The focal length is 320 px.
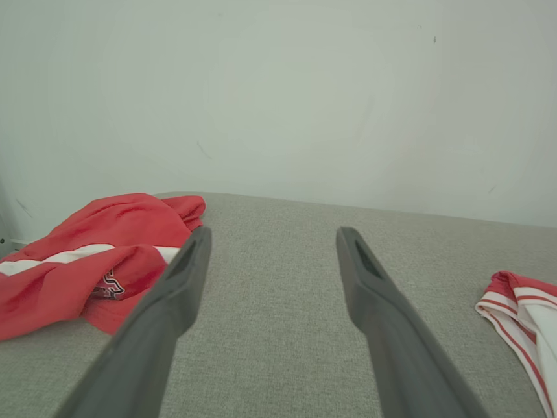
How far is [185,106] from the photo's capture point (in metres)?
0.582

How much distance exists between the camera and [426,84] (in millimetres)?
524

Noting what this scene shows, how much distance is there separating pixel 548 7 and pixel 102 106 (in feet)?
2.474

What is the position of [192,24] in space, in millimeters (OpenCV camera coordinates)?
(-141, -305, 529)

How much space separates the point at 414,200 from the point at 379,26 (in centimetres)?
30.2

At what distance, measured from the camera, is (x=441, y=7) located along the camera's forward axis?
0.482 meters

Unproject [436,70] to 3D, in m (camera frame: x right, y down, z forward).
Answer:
(0.255, -0.222, 0.514)

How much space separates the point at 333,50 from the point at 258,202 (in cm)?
28.3

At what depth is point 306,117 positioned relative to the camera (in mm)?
565

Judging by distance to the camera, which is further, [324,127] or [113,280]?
[324,127]

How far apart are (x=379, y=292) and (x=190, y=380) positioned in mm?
179

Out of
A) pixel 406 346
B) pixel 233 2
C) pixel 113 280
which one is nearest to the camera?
pixel 406 346

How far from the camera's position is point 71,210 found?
27.65 inches

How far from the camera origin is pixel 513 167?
1.826 ft

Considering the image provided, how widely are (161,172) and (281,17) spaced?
357mm

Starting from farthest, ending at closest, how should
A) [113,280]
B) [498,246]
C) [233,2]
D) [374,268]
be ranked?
1. [233,2]
2. [498,246]
3. [113,280]
4. [374,268]

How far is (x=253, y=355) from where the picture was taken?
218 mm

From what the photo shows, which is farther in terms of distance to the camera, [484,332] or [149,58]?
[149,58]

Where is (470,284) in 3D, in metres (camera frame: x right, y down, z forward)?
(0.184, 0.072, 0.296)

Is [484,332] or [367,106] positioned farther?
[367,106]

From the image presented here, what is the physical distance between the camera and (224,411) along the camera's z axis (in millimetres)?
185

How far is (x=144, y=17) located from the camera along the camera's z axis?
53.3cm

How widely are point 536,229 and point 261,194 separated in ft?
1.443
